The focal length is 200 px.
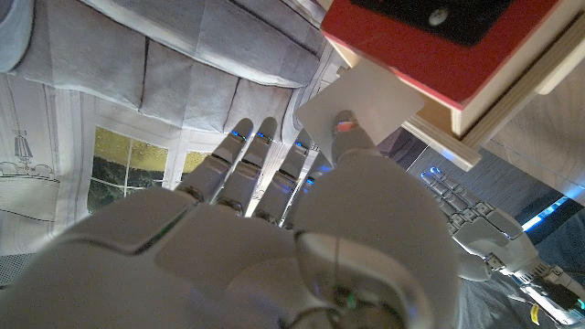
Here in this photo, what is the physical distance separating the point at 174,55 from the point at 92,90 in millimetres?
182

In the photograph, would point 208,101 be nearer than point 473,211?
No

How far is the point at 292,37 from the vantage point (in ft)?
1.665

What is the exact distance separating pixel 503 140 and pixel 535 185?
1556 millimetres

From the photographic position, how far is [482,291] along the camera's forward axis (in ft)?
3.684

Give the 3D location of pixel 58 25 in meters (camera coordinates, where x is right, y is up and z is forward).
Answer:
(-0.408, 0.234, 0.352)

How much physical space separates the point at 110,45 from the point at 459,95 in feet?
1.843

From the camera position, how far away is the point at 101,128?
0.463m

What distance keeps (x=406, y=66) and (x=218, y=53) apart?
43.7cm

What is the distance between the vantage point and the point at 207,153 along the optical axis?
575mm

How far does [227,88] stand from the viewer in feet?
1.615

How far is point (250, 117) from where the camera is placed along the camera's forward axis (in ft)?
1.908

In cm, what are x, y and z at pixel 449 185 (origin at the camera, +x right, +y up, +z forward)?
(30.9, -2.5, 40.4)

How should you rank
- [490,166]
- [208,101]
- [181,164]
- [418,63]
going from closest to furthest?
[418,63] → [208,101] → [181,164] → [490,166]

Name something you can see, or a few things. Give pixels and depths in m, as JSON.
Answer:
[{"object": "card", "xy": [360, 108], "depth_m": 0.142}, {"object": "drawer", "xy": [439, 46], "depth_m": 0.110}]

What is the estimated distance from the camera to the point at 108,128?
46.5cm

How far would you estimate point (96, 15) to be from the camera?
0.365 metres

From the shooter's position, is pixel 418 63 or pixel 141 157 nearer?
pixel 418 63
